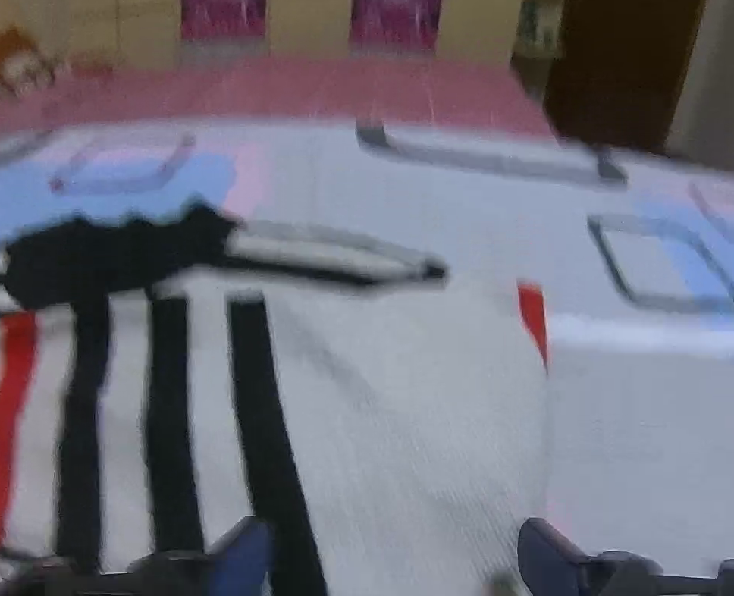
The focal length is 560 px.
### Depth-wise, which is further back, the surface at (109, 169) or the surface at (122, 1)?
The surface at (122, 1).

### Which of the surface at (716, 489) or the surface at (571, 48) is the shorter distance from the camera?
The surface at (716, 489).

### Compute the depth of the surface at (715, 14) in camera coordinates. I need it in m.
~2.48m.

